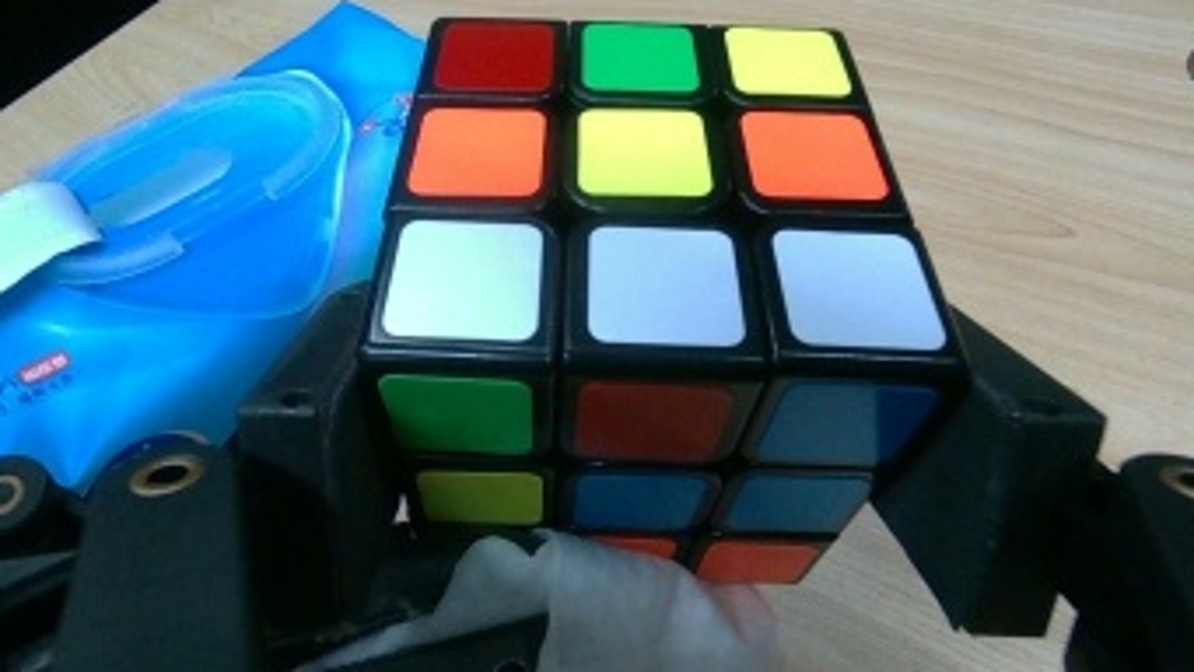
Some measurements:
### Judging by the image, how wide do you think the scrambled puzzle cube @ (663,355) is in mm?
55

